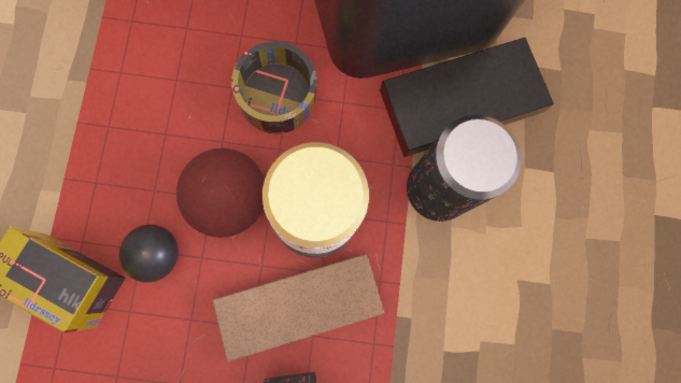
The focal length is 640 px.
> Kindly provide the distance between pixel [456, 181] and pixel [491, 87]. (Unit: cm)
15.5
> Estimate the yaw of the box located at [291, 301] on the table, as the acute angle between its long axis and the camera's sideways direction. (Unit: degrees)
16
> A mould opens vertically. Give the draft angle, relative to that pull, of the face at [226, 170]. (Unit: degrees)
66
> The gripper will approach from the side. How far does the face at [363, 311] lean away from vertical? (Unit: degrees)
90
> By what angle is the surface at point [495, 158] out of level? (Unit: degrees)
0
